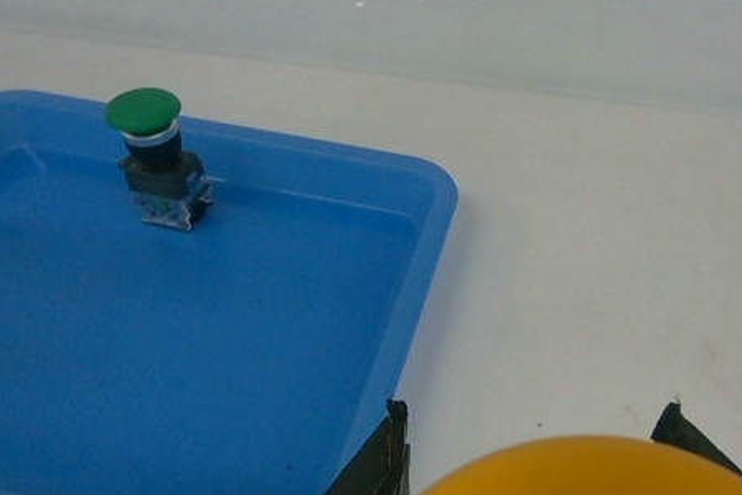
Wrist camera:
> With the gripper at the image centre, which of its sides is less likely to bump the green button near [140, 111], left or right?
Right.
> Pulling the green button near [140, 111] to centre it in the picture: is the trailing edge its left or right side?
Left.
